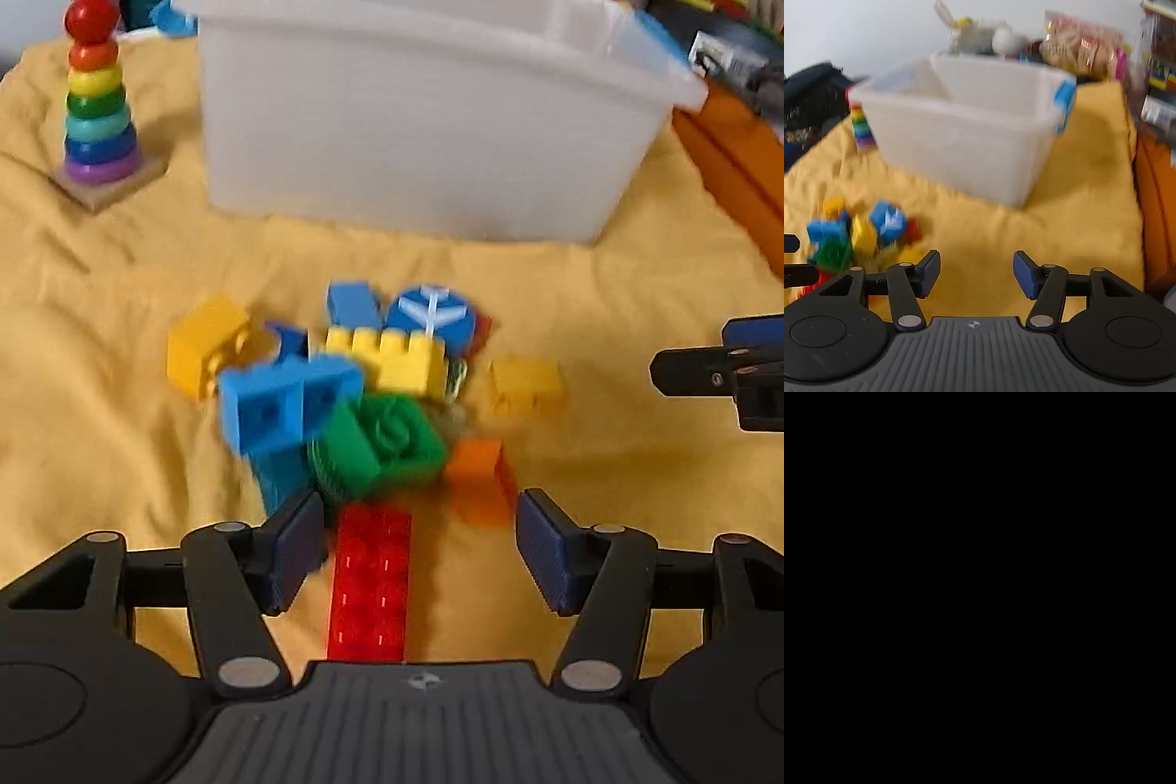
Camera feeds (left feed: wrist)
Which of the rainbow stacking toy near x=97, y=105 or the long red brick near x=370, y=588 is the shorter distance from the camera?

the long red brick

Which of the white plastic bin near x=420, y=129 or the orange brick near x=481, y=479 is the shorter distance from the camera?

the orange brick

Determine whether the orange brick near x=481, y=479 is wider than 5.6 cm.

no

How much distance separates the camera from the blue brick near x=284, y=405 (centimeters)?

19 cm

Tell me how far it is between the blue brick near x=284, y=405 and the rainbow stacking toy near x=97, y=105. I need it in centimeters.

22 cm

